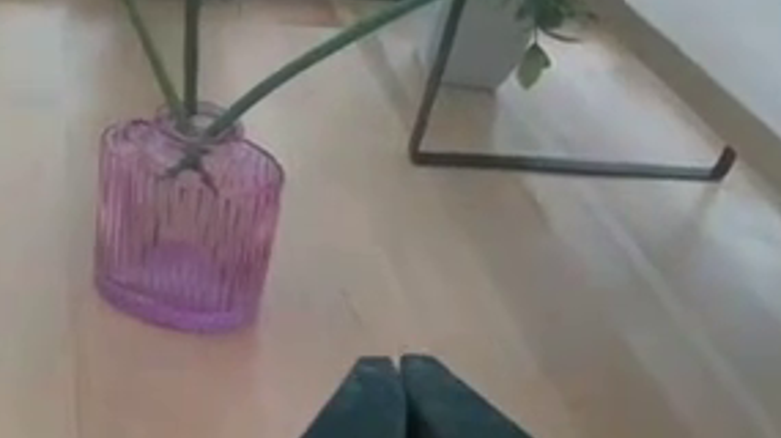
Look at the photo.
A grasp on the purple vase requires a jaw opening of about 6.4 centimetres.
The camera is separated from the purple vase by 31.5 centimetres.
